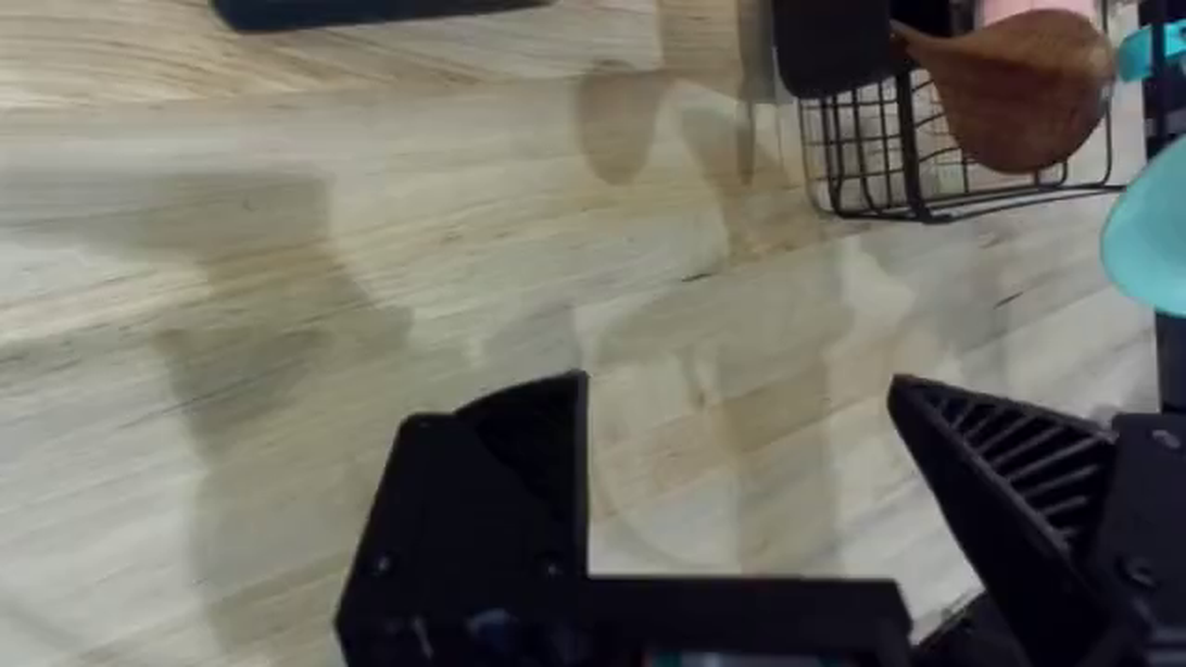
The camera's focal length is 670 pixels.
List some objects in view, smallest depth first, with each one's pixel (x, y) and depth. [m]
1. wooden spoon: [1023, 91]; 0.291 m
2. black wire basket: [884, 149]; 0.563 m

